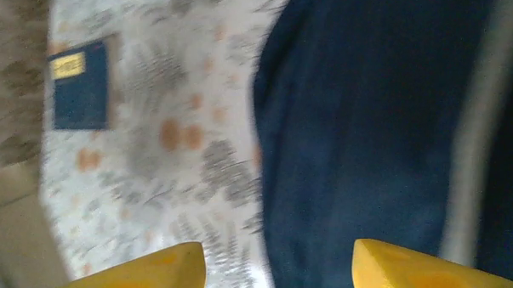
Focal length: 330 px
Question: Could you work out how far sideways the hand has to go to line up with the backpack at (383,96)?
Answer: right: 4 cm

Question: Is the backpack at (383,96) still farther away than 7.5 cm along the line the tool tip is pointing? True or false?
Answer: false

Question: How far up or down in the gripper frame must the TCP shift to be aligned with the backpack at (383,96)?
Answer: up: 3 cm

